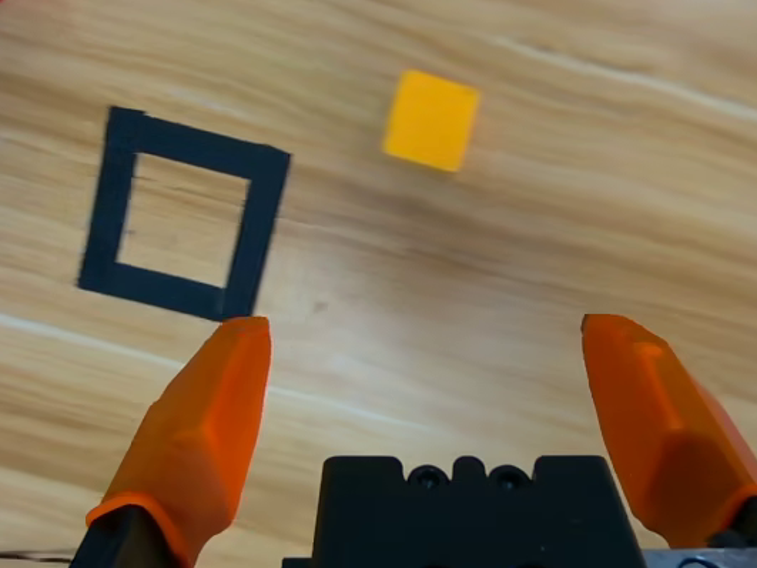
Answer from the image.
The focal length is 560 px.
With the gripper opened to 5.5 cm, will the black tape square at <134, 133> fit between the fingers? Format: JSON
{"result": false}
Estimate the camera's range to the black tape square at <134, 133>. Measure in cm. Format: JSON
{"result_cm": 30.3}
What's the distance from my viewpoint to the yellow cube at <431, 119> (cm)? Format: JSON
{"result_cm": 27.0}
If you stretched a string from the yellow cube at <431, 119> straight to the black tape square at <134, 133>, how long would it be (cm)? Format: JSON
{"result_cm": 16.4}
